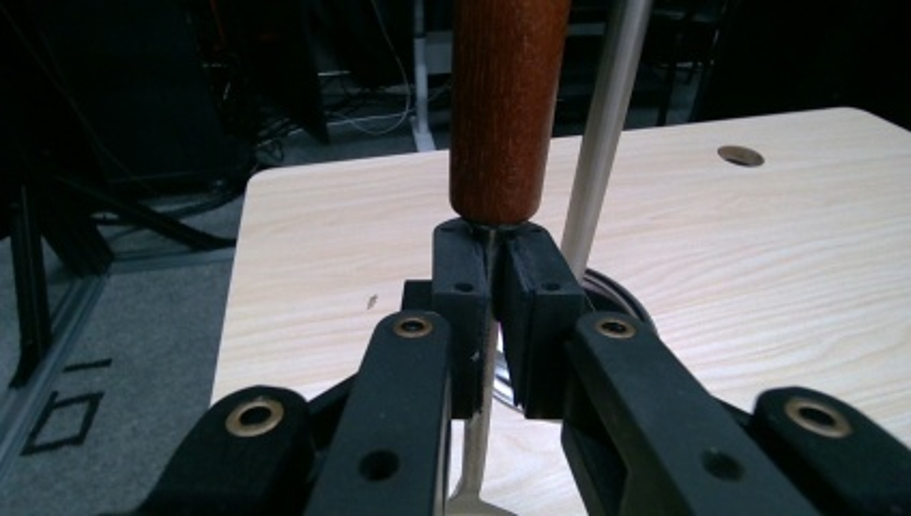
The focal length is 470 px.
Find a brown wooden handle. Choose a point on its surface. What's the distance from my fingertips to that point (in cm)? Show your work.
Where the fingertips would meet: at (497, 266), depth ≈ 11.2 cm
Brown wooden handle: at (510, 31), depth ≈ 7.9 cm
Ahead = object depth − fingertip depth = 7.9 − 11.2 = -3.3 cm
Right of the fingertips ≈ -0.1 cm
Down from the fingertips ≈ -4.1 cm
Straight-line distance = √(ahead² + right² + down²) = √((-3.3)² + (-0.1)² + (-4.1)²) = 5.3 cm
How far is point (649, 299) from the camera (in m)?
0.369
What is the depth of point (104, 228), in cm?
145.8
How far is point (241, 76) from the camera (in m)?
1.890
